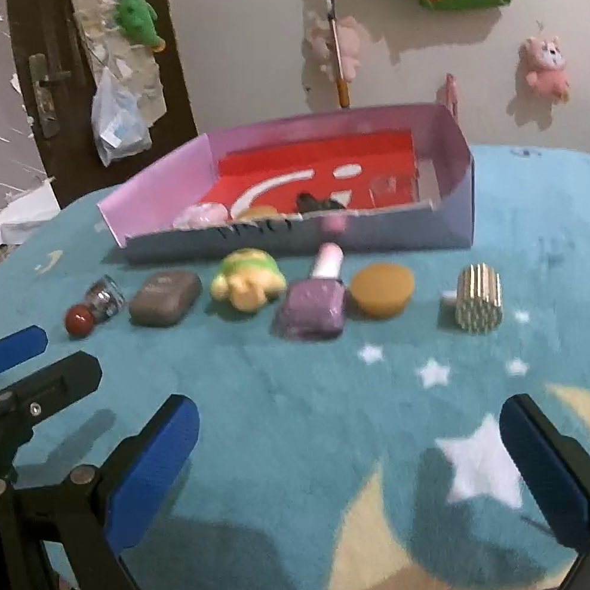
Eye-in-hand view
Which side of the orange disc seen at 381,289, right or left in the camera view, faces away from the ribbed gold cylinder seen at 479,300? left
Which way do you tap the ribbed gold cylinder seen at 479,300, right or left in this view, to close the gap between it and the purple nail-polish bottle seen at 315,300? left
